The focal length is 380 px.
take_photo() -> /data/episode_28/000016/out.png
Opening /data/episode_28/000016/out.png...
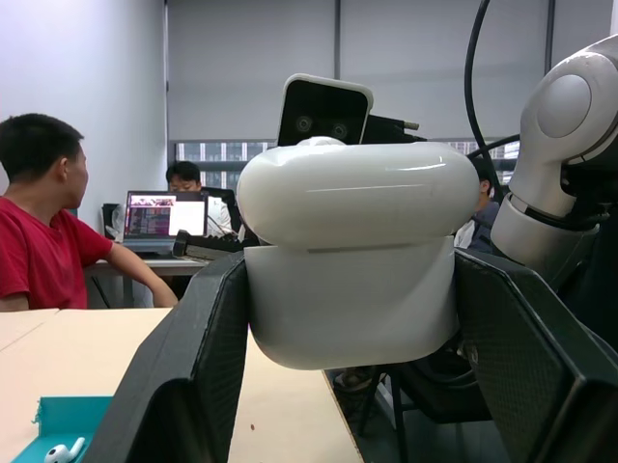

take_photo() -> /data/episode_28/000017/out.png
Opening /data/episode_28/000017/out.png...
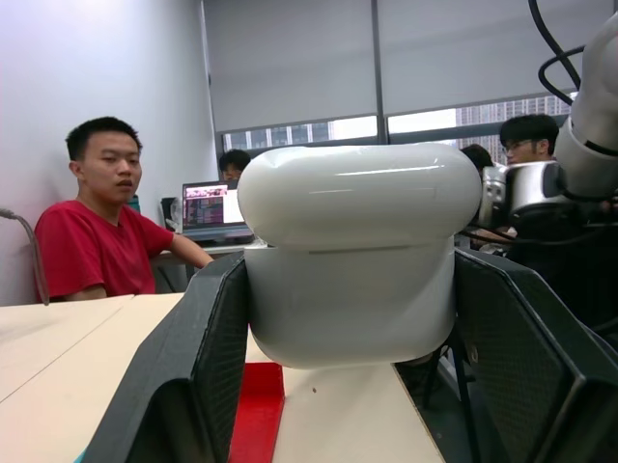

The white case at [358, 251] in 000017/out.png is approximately 5.0 centimeters in width.
